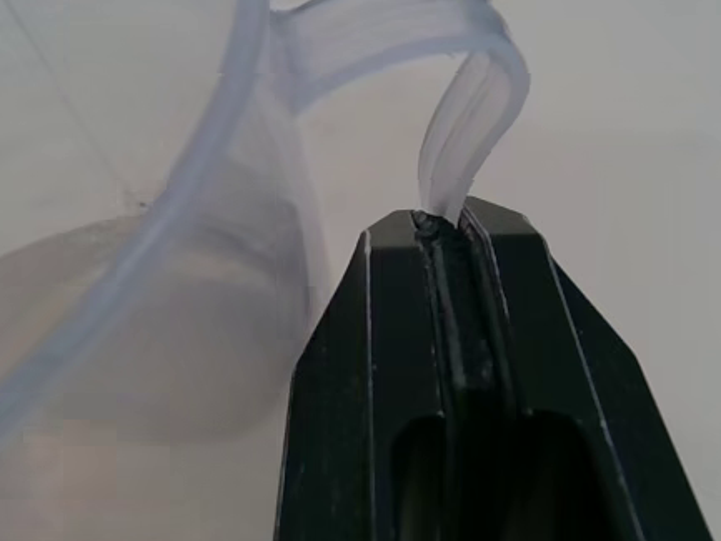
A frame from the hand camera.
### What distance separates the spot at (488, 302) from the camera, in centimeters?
6 centimeters

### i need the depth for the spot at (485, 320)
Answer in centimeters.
6 centimeters

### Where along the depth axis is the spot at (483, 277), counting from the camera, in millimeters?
67 millimeters

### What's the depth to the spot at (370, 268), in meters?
0.07 meters

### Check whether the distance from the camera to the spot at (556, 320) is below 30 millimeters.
No

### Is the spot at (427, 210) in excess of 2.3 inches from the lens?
Yes

